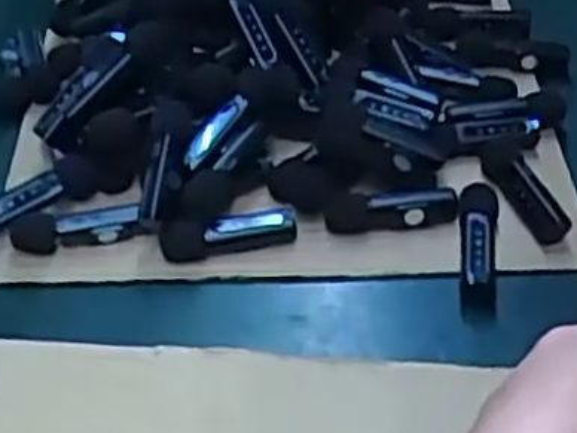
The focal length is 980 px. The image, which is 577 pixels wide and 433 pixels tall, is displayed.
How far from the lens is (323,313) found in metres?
0.45

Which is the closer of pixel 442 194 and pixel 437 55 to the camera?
pixel 442 194

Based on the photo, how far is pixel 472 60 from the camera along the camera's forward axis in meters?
0.56

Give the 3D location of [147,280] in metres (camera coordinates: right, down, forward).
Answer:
(-0.067, 0.030, 0.466)

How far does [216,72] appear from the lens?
0.49 metres

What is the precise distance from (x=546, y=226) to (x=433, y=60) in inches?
5.12

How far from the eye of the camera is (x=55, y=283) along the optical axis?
0.46 m

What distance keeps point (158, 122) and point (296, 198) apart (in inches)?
3.09

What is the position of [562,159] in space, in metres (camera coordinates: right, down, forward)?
(0.144, -0.030, 0.516)

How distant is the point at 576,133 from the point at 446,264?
0.12 meters

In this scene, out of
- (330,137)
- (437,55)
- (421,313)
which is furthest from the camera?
(437,55)

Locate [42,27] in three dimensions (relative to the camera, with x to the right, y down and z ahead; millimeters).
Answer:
(-151, -116, 590)

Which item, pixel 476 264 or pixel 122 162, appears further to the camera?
pixel 122 162

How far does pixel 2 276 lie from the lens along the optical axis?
0.47 meters

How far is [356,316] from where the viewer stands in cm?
45.1

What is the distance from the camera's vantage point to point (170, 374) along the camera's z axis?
1.219 ft

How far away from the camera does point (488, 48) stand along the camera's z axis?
56.7 centimetres

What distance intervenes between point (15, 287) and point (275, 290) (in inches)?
4.83

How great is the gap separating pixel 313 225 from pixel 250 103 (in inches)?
2.76

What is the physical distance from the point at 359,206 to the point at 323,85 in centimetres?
7.4

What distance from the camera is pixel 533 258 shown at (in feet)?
1.54

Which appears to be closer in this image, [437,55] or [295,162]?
[295,162]

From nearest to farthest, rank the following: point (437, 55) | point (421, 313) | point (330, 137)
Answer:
point (421, 313) < point (330, 137) < point (437, 55)
